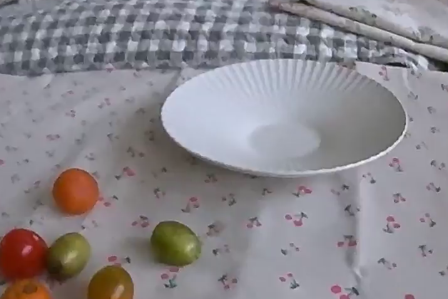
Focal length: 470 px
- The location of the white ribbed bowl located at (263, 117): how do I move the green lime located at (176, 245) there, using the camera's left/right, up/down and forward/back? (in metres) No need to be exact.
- Right by 0.07 meters, up by 0.11 meters, forward by 0.15 meters.
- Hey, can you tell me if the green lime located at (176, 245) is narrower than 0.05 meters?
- Yes.
